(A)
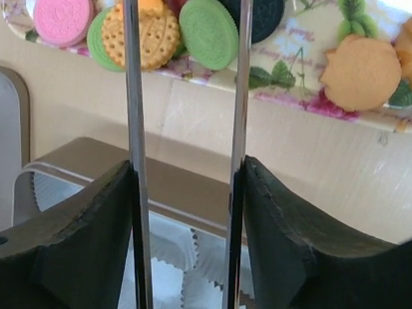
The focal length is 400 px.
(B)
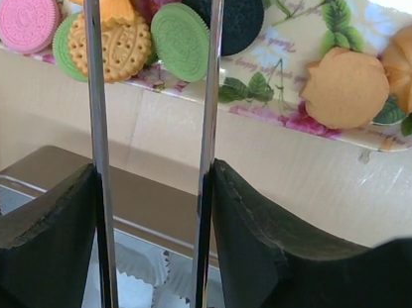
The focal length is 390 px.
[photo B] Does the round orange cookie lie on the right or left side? right
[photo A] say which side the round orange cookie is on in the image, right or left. right
